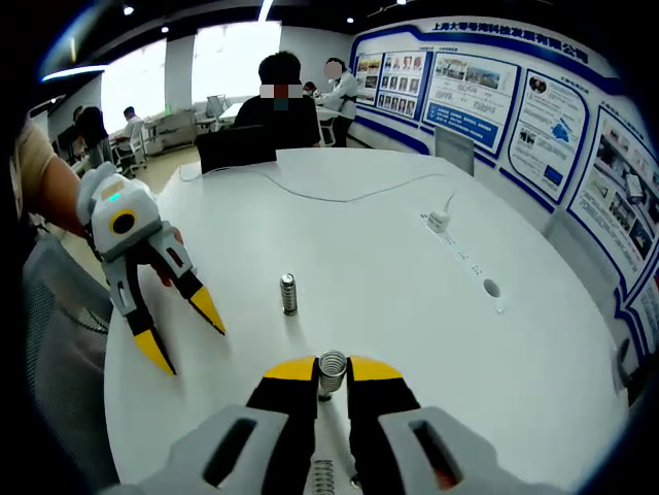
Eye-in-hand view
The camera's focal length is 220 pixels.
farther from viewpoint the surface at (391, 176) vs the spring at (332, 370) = surface at (391, 176)
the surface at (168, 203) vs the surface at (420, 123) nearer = surface at (168, 203)
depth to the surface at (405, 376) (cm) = 19
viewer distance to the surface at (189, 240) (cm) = 30
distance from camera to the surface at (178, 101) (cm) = 254
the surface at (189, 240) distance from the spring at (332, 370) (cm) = 32
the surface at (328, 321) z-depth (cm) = 24
